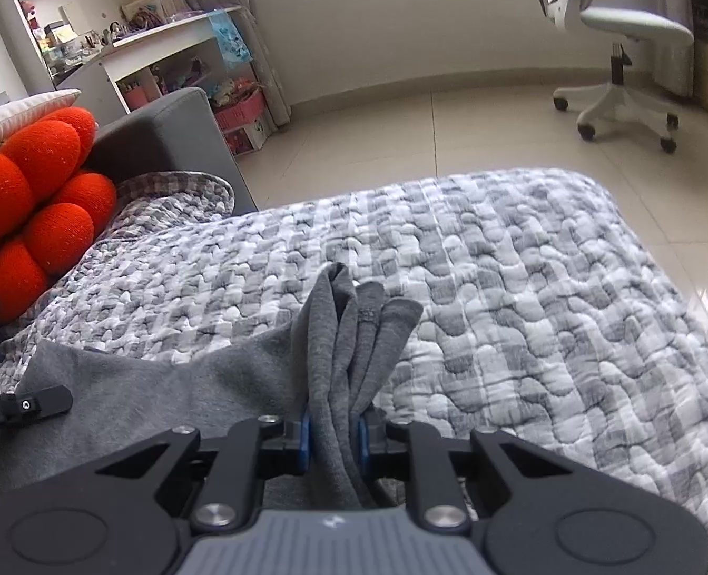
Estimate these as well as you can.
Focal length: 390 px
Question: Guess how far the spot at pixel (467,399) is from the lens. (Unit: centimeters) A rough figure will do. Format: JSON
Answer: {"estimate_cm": 19}

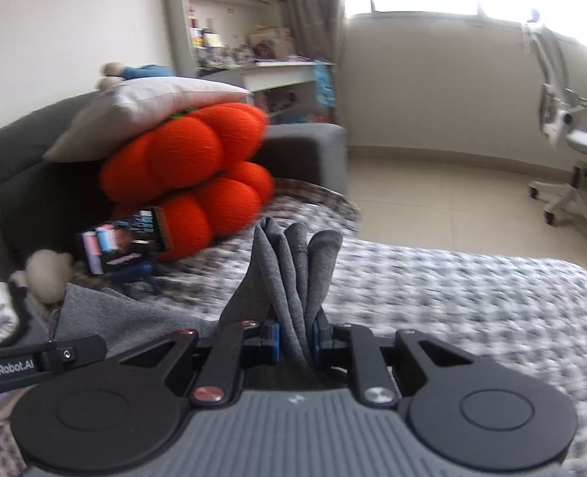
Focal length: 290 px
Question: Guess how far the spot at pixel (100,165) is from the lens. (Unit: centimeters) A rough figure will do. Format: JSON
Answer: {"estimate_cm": 61}

